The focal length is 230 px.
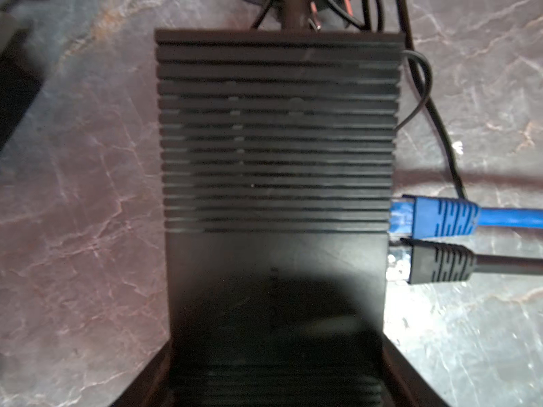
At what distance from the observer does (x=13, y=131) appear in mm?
103

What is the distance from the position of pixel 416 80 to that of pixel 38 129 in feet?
0.555

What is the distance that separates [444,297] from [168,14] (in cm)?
17.3

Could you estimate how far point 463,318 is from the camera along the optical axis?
10.6cm

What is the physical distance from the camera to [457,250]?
0.284ft

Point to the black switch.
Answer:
(277, 141)

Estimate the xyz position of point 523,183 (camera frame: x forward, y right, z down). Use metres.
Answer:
(0.103, 0.116, -0.009)

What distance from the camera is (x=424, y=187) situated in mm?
103

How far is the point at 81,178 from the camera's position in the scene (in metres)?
0.104

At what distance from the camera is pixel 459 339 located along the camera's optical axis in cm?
10.6

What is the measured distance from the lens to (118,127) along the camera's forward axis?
103 mm

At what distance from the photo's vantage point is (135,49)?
0.102m

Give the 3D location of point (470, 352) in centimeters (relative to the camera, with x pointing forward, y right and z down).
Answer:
(10.7, 9.4, 6.5)

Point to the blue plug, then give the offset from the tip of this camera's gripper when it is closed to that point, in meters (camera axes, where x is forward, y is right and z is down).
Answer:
(446, 219), offset (-0.008, 0.066, -0.044)

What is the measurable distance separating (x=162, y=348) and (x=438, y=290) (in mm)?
116

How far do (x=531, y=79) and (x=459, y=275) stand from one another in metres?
0.092
